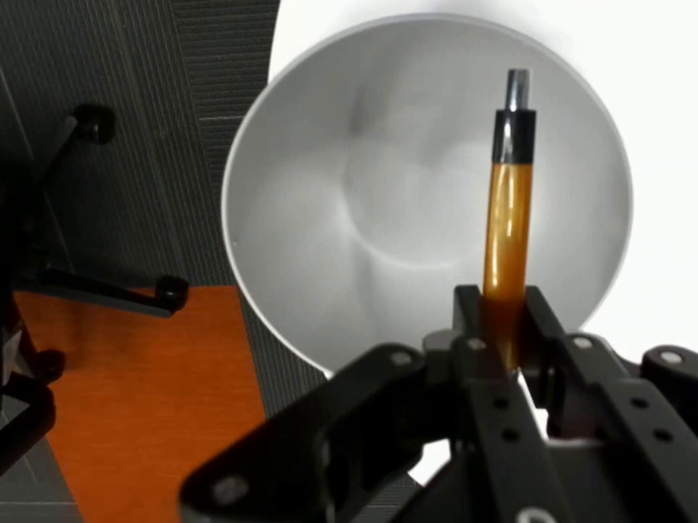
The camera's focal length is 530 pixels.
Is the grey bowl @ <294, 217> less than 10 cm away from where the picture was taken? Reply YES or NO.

NO.

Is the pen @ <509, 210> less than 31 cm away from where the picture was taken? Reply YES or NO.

YES.

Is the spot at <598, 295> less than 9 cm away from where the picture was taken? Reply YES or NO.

NO.

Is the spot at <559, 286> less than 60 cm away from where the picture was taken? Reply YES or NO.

YES.

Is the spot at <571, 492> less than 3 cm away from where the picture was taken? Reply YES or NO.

NO.

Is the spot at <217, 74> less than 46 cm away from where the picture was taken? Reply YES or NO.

NO.

